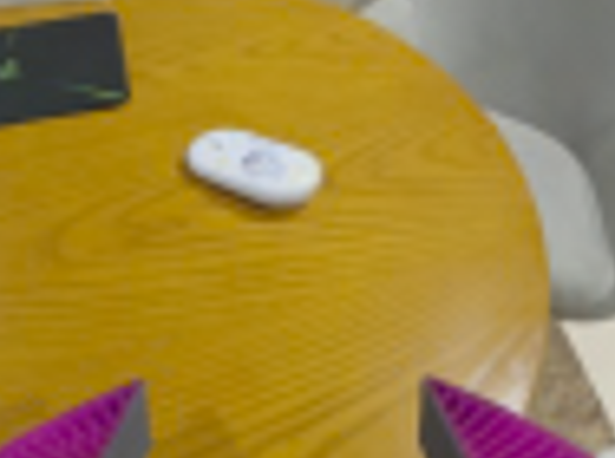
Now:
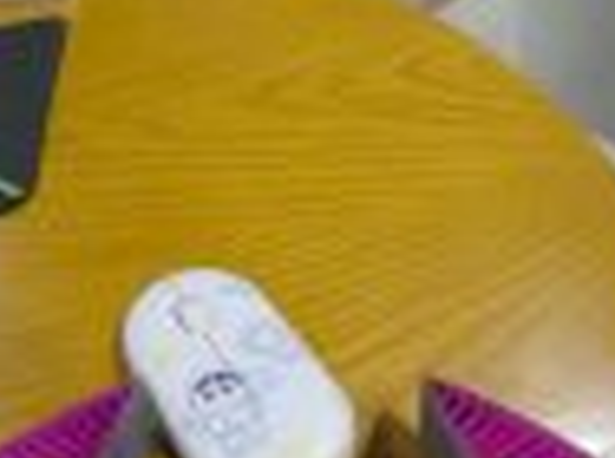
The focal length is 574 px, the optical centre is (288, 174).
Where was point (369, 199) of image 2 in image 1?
[313, 96]
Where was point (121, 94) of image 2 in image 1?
[165, 52]
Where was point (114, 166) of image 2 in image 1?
[172, 85]
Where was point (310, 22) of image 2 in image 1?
[271, 15]
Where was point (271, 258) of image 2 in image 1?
[266, 119]
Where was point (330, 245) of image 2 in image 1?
[295, 114]
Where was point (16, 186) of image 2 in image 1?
[117, 95]
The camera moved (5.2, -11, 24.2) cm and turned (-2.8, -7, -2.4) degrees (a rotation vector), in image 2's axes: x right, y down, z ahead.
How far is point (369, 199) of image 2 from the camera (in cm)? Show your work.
Match in image 1: (313, 96)
Lens distortion: small
With the camera's turn undone = (313, 96) rotated by (2.8, 7, 2.4) degrees = (388, 69)
Parallax in y = 69 − 199 = -130 px
Pixels from centre = 69 − 174 = -105 px
Depth = (focal length × move down − pixels from centre × move ahead) ÷ parallax = (574 × (-11) − (-105) × 24.2) ÷ (-130) = (-6314 − (-2541)) ÷ (-130) = -3773 ÷ (-130) = 29.0 cm
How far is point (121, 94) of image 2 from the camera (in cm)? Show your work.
Match in image 1: (165, 52)
Lens distortion: too large to triangulate
Depth ≈ 33.8 cm
